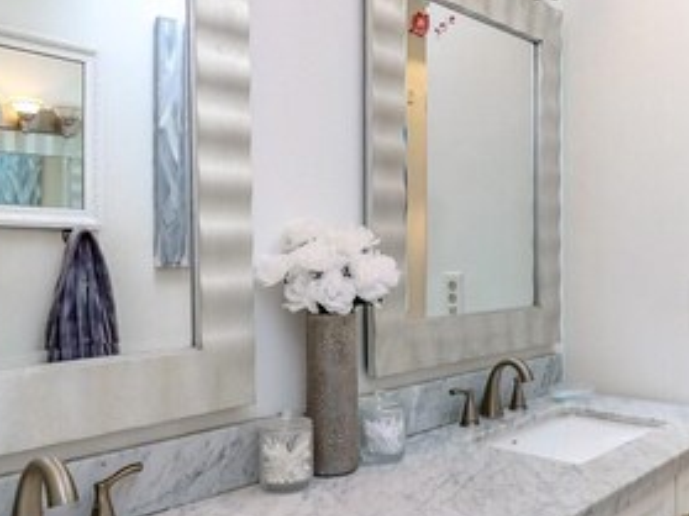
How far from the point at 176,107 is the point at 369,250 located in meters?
0.42

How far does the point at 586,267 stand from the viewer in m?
1.95

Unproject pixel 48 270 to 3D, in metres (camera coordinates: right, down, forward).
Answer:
(-0.41, 0.02, 1.14)

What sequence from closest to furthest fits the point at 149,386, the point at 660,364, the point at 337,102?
the point at 149,386 → the point at 337,102 → the point at 660,364

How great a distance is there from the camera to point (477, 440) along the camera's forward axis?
153 centimetres

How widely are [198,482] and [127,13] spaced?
750mm

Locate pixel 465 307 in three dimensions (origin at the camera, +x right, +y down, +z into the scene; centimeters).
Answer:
(30, 12, 174)

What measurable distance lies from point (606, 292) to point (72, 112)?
1368 millimetres

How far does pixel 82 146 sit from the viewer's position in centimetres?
118

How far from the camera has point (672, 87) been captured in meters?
1.76

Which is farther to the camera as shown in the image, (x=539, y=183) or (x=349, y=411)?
(x=539, y=183)

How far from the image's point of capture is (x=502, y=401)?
1767 mm

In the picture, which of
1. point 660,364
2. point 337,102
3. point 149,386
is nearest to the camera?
point 149,386

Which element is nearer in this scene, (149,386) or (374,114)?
(149,386)

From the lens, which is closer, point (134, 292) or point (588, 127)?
point (134, 292)

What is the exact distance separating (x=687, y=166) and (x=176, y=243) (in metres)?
1.25

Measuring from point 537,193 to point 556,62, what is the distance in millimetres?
380

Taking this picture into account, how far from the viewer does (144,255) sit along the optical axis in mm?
1222

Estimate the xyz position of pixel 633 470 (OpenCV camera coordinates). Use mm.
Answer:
(525, 386, 1229)

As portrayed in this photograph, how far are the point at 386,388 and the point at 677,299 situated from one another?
796 millimetres

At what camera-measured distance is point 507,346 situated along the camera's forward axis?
1.82m

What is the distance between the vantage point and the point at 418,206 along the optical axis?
165 cm

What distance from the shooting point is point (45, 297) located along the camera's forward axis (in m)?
1.13
